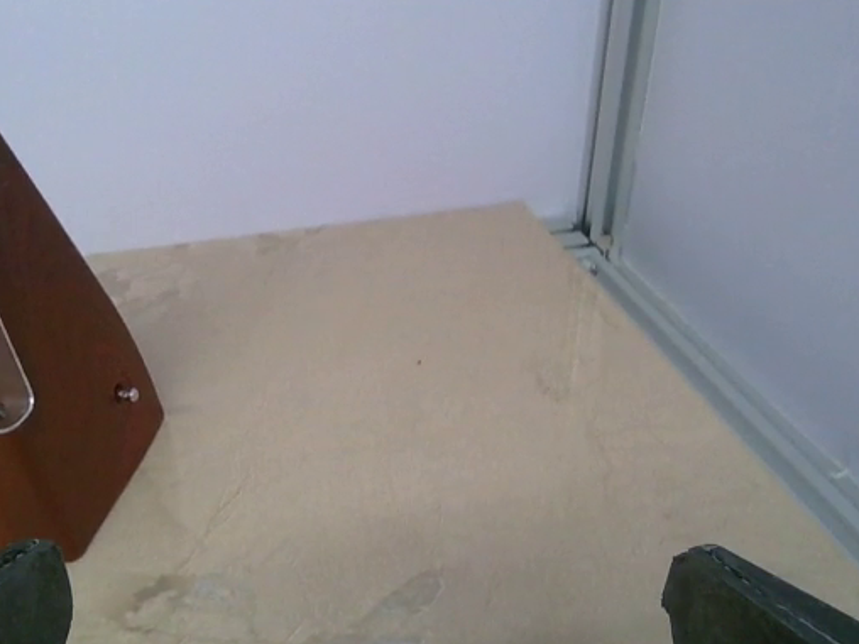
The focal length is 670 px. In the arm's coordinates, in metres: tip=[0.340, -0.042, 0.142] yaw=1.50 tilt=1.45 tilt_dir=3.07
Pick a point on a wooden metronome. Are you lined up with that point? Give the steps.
Wooden metronome: at (0, 406)
Spot straight below the gripper: below the picture
Error right in the picture ≈ -0.140 m
Error up in the picture ≈ 0.131 m
Picture right, in the arm's axes = (cos(yaw), sin(yaw)) = (cos(1.50), sin(1.50)) = (0.071, 0.997)
Picture up, in the arm's axes = (-sin(yaw), cos(yaw)) = (-0.997, 0.071)
Move = error right × picture right + error up × picture up = -0.140 × (0.071, 0.997) + 0.131 × (-0.997, 0.071) = (-0.141, -0.130) m
Target = tip + move = (0.340, -0.042) + (-0.141, -0.130) = (0.199, -0.172) m
Length of the move = √((-0.141)² + (-0.130)²) = 0.192 m
Lined up (within 0.02 m)? 0.192 ≥ 0.02, so no
